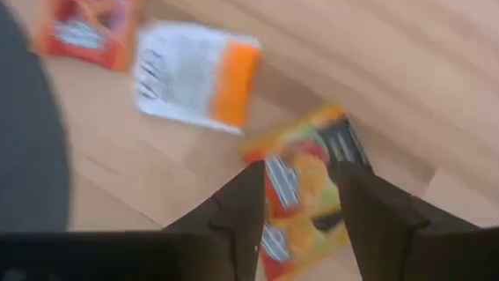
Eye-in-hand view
> If the yellow-orange sachet @ (x=305, y=183) were knocked directly away from the white-and-orange sachet @ (x=196, y=75), would it slide toward the right or left edge of the picture?
right
> If the white-and-orange sachet @ (x=196, y=75) got shoved toward the yellow-orange sachet @ (x=305, y=183), would it move to the right from the camera's view?
yes
> If the image is read out row by row starting from the top, is the yellow-orange sachet @ (x=305, y=183) reached before the white-and-orange sachet @ (x=196, y=75)?
no
